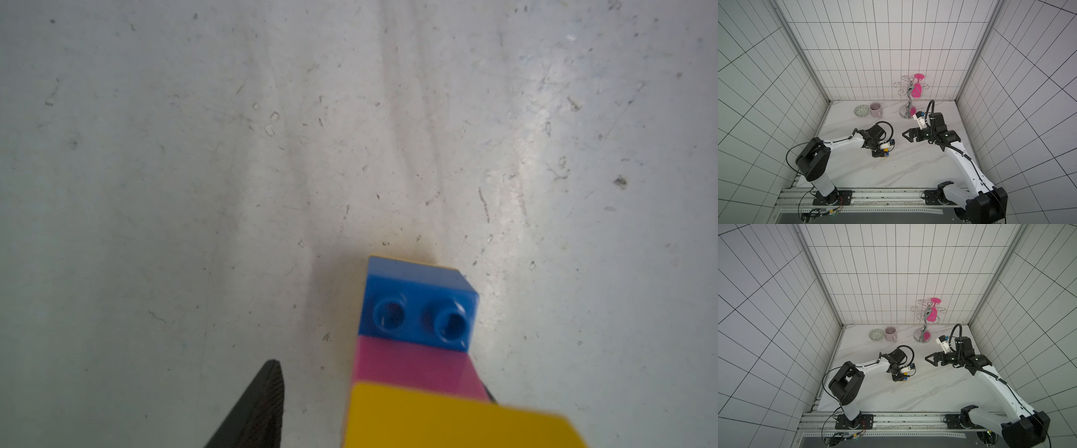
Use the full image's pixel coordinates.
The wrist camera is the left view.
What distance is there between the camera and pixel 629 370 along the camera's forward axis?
0.377ft

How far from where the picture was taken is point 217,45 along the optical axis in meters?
0.102

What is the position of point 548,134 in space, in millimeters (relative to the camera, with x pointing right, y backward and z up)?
(70, -102, 31)

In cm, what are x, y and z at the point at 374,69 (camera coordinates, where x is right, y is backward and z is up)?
(0.6, -10.1, 5.2)

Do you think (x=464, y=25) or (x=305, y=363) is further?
(x=305, y=363)

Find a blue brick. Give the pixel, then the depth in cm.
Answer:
(420,310), 8.8 cm

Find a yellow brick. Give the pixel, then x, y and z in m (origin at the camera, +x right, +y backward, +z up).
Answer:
(457,433), at (0.016, -0.048, -0.032)

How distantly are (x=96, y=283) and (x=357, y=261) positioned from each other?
10.2cm

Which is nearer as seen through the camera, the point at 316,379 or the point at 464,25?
the point at 464,25

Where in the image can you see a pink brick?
[412, 364]

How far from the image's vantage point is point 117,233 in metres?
0.114

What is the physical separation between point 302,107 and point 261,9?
3.4 centimetres

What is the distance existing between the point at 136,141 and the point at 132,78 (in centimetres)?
2.1

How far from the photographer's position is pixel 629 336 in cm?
11.3

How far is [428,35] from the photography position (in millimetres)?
99

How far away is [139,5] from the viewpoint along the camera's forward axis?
0.101 m

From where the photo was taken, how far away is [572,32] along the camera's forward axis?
0.317 feet

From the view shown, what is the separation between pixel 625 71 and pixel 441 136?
70 millimetres

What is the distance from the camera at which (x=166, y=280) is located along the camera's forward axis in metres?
0.116
